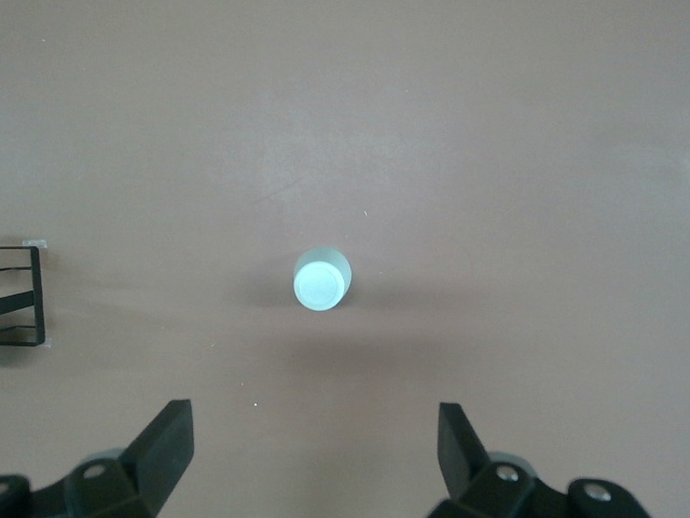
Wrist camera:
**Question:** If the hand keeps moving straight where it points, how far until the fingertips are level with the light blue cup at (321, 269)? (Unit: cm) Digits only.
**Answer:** 30.2

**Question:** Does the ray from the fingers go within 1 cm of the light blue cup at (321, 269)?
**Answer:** No

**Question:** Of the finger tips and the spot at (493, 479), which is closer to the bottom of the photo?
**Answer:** The spot at (493, 479)

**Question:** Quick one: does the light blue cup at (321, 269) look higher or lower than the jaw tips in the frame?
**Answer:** Higher

